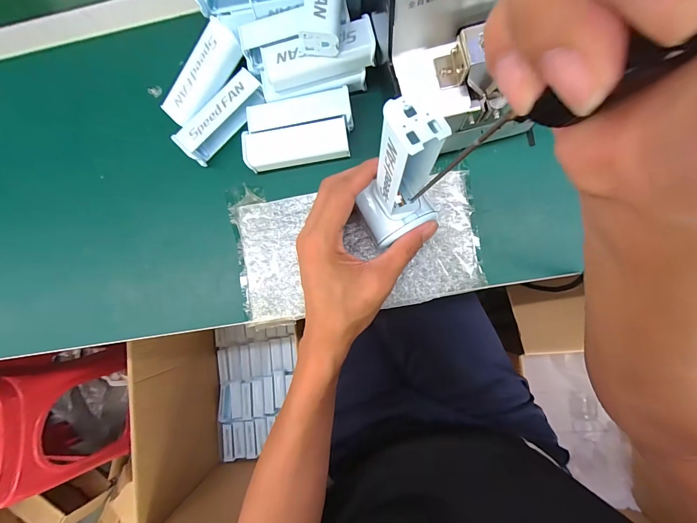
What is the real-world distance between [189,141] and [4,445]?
0.80 metres

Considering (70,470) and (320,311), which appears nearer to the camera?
(320,311)

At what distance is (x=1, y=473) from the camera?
65.5 centimetres

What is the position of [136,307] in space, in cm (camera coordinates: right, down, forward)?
(-53.5, 11.7, 81.0)

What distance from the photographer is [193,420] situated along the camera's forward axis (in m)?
0.82

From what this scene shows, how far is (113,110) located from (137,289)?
41.2cm

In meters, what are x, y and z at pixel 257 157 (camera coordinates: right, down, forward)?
(-0.089, -0.102, 0.316)

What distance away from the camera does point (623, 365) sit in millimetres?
173

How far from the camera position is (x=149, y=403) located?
2.251 ft

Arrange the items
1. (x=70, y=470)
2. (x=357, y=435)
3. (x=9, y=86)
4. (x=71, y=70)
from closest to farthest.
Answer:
(x=357, y=435)
(x=9, y=86)
(x=71, y=70)
(x=70, y=470)

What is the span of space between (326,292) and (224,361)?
0.86 meters

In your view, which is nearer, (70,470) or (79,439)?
(70,470)

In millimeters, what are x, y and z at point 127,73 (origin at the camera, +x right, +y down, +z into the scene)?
(-482, -411, 702)

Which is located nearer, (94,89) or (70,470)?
(94,89)

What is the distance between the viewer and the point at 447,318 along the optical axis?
1.352 ft

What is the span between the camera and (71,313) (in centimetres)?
71.1

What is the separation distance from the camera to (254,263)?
323mm

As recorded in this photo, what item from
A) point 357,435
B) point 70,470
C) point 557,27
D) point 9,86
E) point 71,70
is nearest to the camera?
point 557,27

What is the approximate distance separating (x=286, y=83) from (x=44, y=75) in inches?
22.64

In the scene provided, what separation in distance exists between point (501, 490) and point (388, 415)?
6.53 inches

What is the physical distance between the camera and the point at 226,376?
3.208 feet

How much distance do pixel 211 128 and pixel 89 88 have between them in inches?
21.81

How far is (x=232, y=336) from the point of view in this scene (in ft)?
3.19
